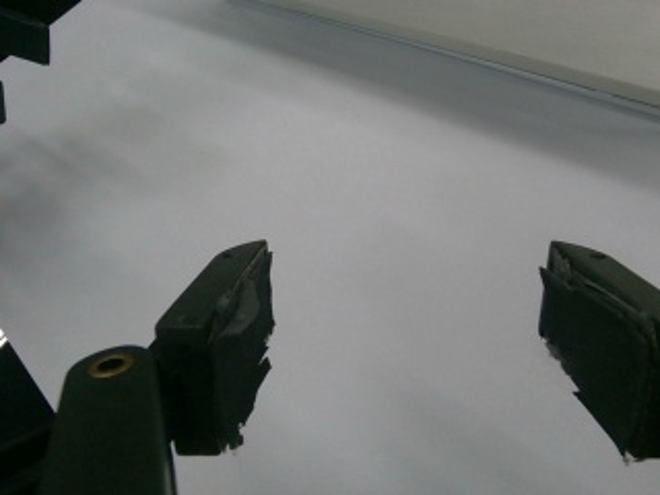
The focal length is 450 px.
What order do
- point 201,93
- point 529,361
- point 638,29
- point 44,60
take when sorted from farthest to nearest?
point 201,93 → point 44,60 → point 638,29 → point 529,361

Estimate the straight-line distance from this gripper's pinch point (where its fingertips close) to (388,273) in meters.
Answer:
0.113

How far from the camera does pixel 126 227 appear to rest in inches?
11.92

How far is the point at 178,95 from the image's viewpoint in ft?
1.174

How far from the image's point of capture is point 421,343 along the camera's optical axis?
0.200 m

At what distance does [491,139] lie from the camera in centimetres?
24.1

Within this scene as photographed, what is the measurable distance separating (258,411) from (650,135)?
23.4 centimetres

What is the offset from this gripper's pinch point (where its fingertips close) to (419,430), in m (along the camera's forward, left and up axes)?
(0.072, -0.019, -0.069)

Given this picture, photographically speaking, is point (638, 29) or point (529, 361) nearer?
point (529, 361)

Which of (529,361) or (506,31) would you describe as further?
(506,31)

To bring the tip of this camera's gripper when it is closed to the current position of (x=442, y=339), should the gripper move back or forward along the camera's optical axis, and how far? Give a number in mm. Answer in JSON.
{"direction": "forward", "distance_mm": 87}

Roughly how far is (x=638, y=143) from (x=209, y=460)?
0.841 ft

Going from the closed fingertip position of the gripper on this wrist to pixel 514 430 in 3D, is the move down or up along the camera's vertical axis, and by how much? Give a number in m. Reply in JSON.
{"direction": "down", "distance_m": 0.066}

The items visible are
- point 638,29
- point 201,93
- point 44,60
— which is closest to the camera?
point 638,29

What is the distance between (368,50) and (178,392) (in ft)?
0.960

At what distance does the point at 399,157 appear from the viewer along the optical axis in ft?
0.841

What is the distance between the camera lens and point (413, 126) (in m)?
0.264

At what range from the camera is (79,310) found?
0.280 meters

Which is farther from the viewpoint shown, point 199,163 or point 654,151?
point 199,163

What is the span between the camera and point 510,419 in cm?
17.3

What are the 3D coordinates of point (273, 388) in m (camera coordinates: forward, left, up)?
(0.214, 0.026, -0.067)

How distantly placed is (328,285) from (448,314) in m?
0.063

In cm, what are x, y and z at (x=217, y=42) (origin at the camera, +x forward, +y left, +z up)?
(37.9, 9.2, 17.0)

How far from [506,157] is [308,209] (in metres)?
0.113

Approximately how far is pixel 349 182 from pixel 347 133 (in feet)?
0.130

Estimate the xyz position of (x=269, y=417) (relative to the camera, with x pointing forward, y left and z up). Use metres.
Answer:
(0.209, 0.027, -0.078)

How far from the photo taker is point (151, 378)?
0.067 m
